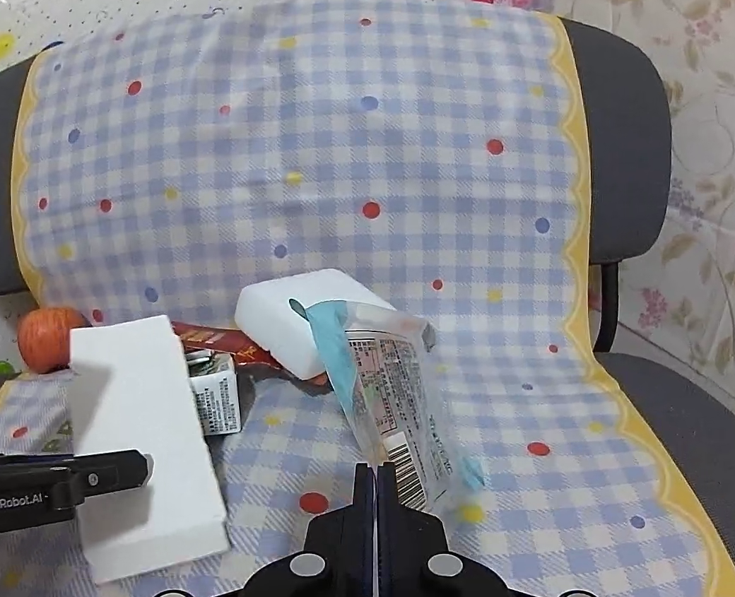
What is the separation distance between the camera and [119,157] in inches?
13.64

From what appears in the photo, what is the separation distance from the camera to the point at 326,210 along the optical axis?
0.385 metres

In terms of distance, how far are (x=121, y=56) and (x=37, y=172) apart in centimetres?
14.3

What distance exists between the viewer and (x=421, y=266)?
0.403 metres

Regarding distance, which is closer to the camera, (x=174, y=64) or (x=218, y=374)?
(x=218, y=374)

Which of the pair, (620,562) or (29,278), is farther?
(29,278)

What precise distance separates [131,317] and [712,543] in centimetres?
51.7

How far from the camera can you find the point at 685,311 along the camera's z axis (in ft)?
1.498

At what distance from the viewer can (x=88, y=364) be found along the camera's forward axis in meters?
0.230

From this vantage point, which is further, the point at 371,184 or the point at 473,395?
the point at 371,184

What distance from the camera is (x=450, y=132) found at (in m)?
0.374

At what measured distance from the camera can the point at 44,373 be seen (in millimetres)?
357

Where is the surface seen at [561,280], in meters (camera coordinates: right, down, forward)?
(0.189, -0.023, 0.398)

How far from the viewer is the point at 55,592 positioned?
133 mm

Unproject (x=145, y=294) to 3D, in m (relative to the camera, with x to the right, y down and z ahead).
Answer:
(-0.216, -0.010, 0.389)

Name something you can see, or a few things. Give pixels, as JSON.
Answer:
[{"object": "limp wrapper", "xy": [403, 398]}]

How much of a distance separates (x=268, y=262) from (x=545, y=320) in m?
0.267

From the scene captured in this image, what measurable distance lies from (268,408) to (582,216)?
1.093 ft
